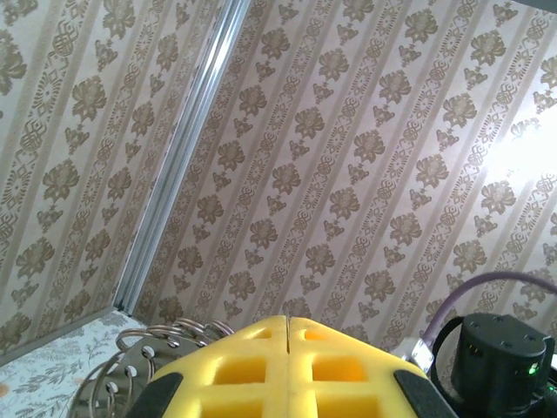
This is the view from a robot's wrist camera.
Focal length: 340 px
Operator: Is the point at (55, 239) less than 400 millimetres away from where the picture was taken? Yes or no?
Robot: No.
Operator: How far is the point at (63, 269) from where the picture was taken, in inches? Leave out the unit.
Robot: 24.2
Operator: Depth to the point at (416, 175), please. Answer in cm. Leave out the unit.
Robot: 71.8
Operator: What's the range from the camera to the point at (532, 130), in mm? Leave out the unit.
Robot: 674
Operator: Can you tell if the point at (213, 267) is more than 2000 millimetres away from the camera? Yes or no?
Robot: No.
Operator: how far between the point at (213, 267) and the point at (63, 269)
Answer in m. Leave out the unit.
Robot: 0.307
